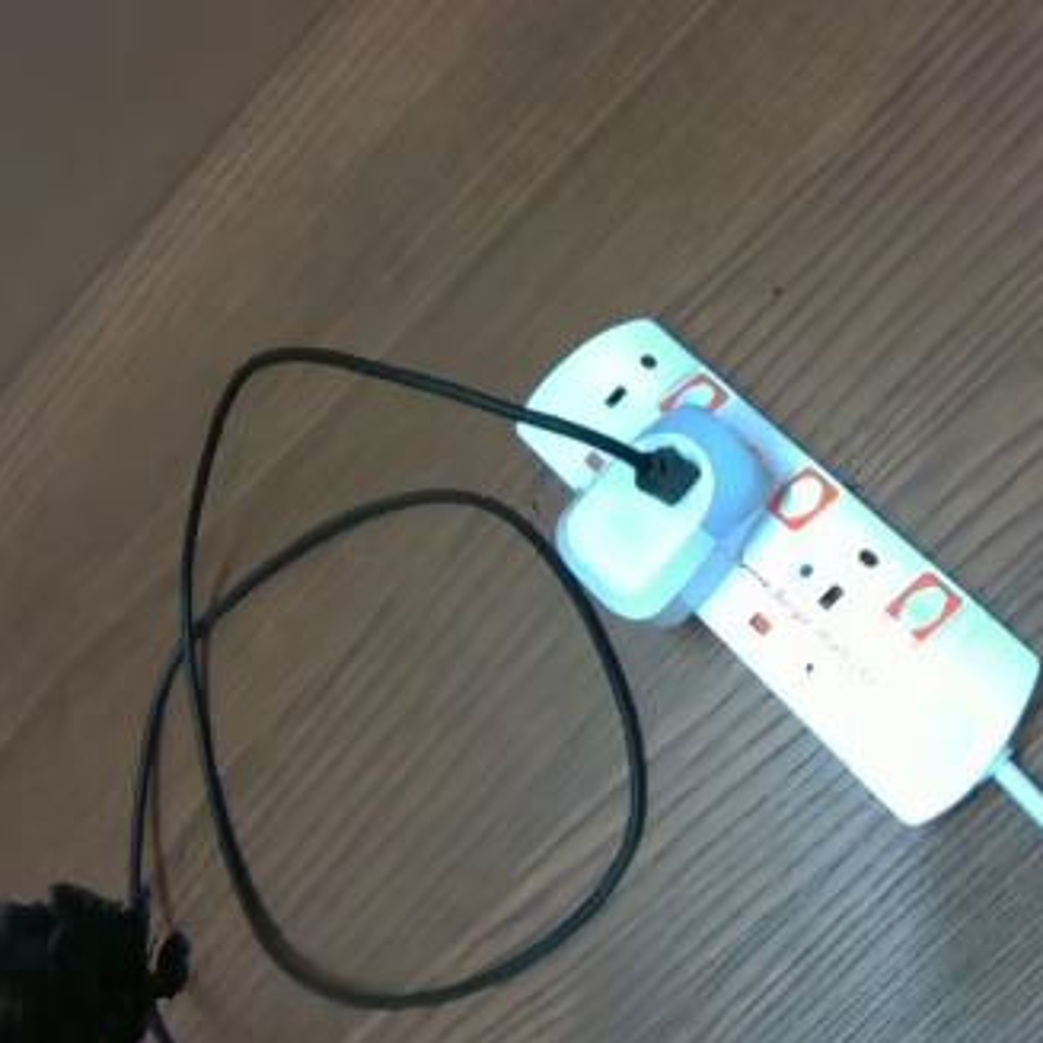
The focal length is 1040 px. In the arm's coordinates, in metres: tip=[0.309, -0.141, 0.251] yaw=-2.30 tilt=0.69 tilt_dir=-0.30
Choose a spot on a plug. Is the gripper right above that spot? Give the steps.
Plug: at (655, 524)
Going straight down, the gripper lands at: (912, 825)
Error right in the picture ≈ -0.071 m
Error up in the picture ≈ 0.092 m
Picture right, in the arm's axes = (cos(yaw), sin(yaw)) = (cos(-2.30), sin(-2.30)) = (-0.666, -0.746)
Picture up, in the arm's axes = (-sin(yaw), cos(yaw)) = (0.746, -0.666)
Move = error right × picture right + error up × picture up = -0.071 × (-0.666, -0.746) + 0.092 × (0.746, -0.666) = (0.116, -0.008) m
Goal = tip + move = (0.309, -0.141) + (0.116, -0.008) = (0.425, -0.149) m
Distance to move = √(0.116² + (-0.008)²) = 0.116 m
Lined up (within 0.02 m)? 0.116 ≥ 0.02, so no
